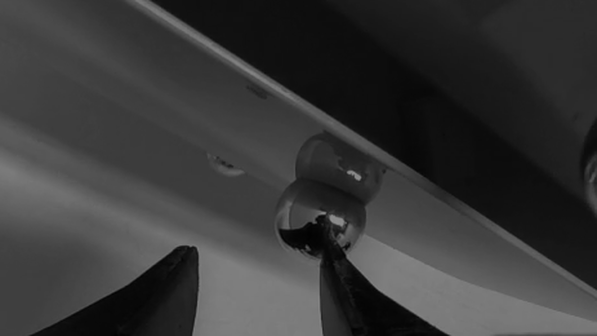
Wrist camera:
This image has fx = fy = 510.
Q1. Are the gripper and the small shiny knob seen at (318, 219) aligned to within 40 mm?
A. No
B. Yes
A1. B. Yes

